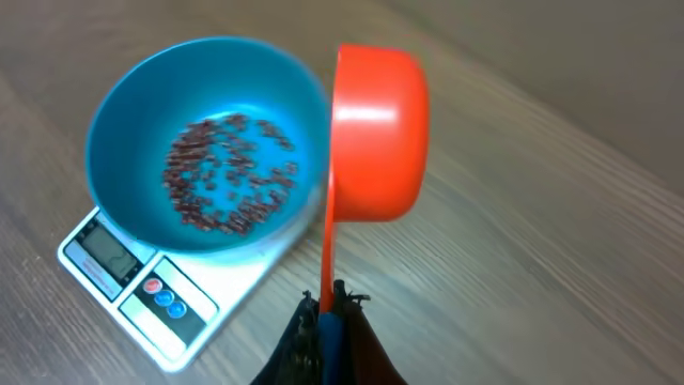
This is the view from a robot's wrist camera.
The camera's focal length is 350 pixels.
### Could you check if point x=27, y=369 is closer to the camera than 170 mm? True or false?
False

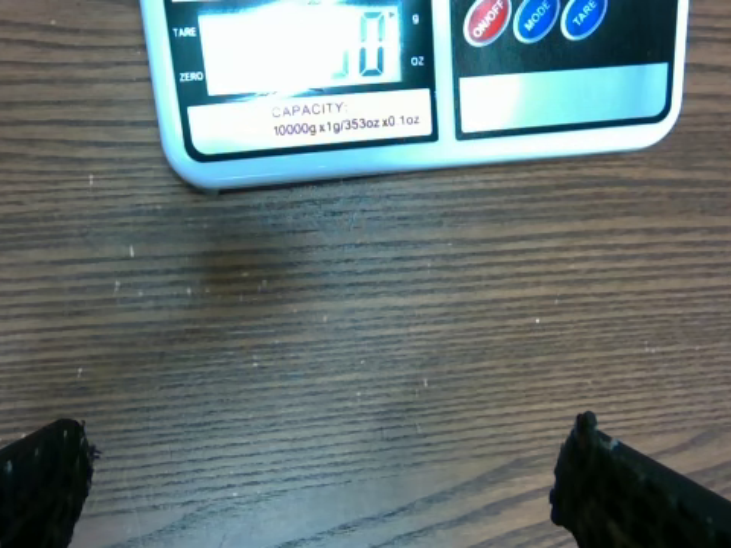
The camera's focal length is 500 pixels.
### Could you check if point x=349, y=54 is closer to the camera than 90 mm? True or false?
False

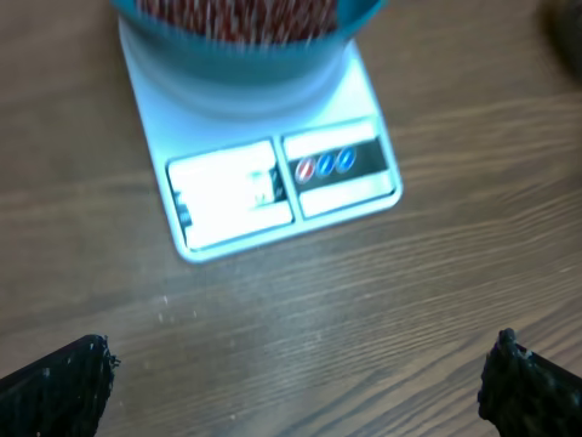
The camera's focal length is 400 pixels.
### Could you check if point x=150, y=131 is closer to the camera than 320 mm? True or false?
True

